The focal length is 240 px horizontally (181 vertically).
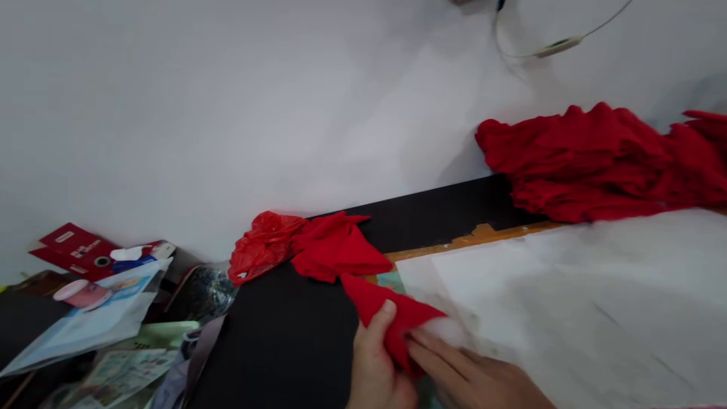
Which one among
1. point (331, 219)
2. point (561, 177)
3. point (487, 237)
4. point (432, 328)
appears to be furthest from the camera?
point (331, 219)

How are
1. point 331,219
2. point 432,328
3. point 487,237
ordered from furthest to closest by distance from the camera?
point 331,219
point 487,237
point 432,328

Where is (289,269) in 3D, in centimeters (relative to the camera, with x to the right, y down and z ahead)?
(-17.3, 20.0, 54.2)

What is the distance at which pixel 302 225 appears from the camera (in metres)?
0.62

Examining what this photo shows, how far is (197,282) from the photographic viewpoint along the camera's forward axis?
2.666 ft

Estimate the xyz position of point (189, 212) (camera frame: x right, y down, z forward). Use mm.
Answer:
(-1422, 92, 1826)

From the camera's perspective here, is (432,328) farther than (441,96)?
No

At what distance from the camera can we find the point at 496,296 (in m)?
0.38

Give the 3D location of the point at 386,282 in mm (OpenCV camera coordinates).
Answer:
(41, 193, 450)

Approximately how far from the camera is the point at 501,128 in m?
0.53

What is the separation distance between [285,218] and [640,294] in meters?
0.66

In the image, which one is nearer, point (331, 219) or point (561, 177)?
point (561, 177)

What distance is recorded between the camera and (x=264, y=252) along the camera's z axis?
23.00 inches

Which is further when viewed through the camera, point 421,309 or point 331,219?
point 331,219

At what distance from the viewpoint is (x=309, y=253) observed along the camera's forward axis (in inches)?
19.59

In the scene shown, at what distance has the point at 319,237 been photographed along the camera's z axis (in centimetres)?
53.1

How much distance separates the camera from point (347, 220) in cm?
57.4

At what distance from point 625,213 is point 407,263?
0.39 metres

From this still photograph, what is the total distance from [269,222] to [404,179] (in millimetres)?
408

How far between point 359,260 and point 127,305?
0.64 m

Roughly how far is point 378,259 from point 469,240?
190 millimetres

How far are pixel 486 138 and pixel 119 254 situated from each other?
1129 millimetres

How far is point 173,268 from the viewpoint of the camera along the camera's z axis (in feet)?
2.80
